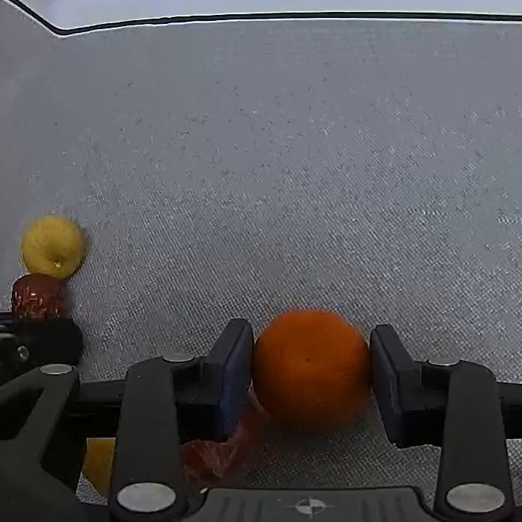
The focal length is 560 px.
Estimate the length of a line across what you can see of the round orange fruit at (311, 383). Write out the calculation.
Physical size ≈ 3.4 cm
Edges: (309, 307), (313, 433)
Size in the image = sqrt((313 - 309)^2 + (433 - 307)^2) = 126 px
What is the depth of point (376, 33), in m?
0.268
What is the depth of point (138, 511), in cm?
5.3
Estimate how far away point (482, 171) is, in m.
0.209
